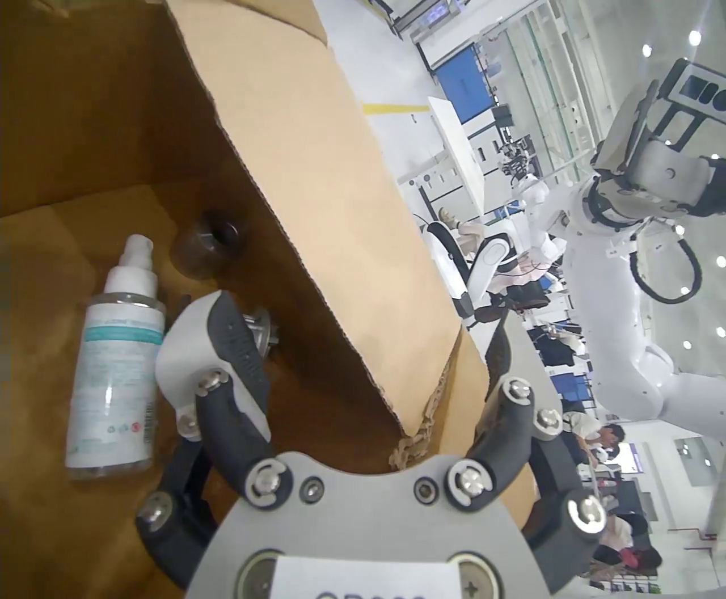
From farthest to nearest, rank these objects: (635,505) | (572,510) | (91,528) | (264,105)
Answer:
1. (635,505)
2. (91,528)
3. (264,105)
4. (572,510)

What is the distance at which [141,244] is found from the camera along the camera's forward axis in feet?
0.585

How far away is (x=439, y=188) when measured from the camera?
2.753 m

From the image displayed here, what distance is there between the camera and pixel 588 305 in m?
0.380

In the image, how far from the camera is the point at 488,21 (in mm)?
4686

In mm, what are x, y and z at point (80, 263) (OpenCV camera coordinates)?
(-192, -24, 167)

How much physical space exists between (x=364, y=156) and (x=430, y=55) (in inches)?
296.39

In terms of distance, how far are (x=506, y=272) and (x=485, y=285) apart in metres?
0.191

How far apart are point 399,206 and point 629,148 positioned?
18.2 centimetres

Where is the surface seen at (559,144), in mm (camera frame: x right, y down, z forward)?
(3973, -3281, 5458)

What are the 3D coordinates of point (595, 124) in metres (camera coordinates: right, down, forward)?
(4.518, -3.529, 5.045)

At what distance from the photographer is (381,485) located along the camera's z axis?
0.197ft

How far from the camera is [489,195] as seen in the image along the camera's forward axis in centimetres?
276.6

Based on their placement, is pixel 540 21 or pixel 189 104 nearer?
pixel 189 104

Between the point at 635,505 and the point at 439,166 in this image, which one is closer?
the point at 439,166

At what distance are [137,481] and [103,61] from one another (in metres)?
0.230

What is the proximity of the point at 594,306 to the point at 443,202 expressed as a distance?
104.96 inches

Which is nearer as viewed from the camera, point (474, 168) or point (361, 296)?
point (361, 296)

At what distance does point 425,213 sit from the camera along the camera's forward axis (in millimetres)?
2695

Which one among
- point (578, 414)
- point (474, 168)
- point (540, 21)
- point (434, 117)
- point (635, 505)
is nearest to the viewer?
point (434, 117)

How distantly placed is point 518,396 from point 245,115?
0.143 m

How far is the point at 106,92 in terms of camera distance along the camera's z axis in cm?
12.3

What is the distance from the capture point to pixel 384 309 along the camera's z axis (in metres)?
0.155
